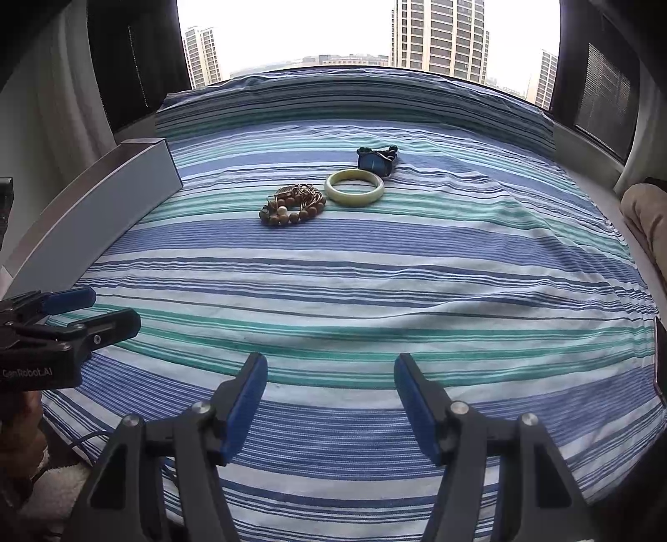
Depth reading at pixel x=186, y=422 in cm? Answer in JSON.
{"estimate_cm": 6.5}
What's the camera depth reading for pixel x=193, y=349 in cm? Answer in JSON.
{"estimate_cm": 19.3}
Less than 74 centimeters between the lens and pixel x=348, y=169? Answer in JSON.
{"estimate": true}
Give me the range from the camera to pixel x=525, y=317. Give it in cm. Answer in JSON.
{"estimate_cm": 19.3}
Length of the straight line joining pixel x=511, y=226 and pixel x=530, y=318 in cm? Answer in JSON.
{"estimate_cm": 14.5}
